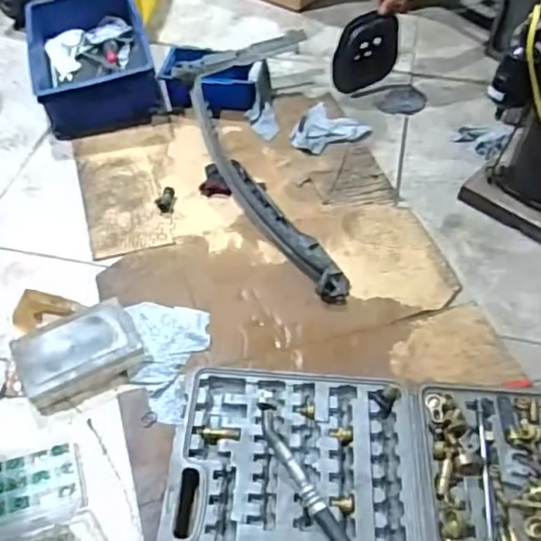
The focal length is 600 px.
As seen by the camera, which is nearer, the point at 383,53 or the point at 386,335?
the point at 386,335

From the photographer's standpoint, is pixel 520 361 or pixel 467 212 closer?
pixel 520 361

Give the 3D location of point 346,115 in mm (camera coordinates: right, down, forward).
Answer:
(188, -383, 1542)

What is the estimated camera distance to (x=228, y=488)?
830mm

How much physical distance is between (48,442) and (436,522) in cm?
58.0

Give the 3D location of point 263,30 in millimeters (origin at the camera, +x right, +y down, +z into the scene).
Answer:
(-21, -674, 1757)

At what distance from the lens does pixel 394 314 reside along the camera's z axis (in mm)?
1087

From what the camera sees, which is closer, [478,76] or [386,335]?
[386,335]

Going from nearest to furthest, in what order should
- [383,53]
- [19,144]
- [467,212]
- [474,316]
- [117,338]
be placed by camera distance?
[117,338] → [474,316] → [467,212] → [19,144] → [383,53]

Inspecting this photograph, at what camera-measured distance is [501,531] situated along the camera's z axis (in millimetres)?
796

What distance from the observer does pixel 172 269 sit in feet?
3.77

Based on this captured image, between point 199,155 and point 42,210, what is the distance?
37.2 cm

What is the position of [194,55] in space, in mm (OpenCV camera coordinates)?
(-195, -543, 1565)

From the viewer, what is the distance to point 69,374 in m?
0.93

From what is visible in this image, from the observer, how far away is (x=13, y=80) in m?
1.60

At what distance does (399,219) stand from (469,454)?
0.55 metres

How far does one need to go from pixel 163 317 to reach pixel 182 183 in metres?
0.38

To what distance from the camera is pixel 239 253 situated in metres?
1.17

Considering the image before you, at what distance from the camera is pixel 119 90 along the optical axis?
1421 mm

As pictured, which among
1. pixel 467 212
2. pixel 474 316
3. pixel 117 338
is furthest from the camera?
pixel 467 212

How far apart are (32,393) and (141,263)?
0.34 meters

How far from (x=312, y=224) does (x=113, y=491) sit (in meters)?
0.65

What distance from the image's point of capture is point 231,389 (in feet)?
3.08
